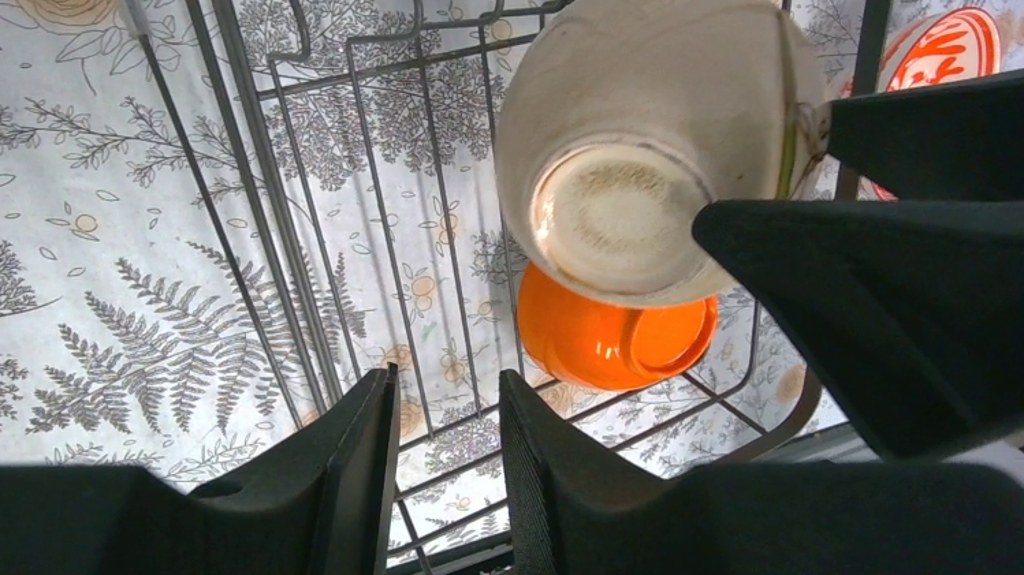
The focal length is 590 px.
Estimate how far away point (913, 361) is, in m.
0.133
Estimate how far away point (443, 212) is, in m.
0.304
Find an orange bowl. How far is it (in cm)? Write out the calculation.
Location: (606, 347)
Edges: (517, 318), (704, 351)
Size in pixels = √((704 − 517)² + (351 − 318)²) = 190 px
Real size ≈ 9.7 cm
Depth = focal length × real size ÷ size in pixels = 590 × 9.7 ÷ 190 = 30.1 cm
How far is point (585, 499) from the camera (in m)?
0.063
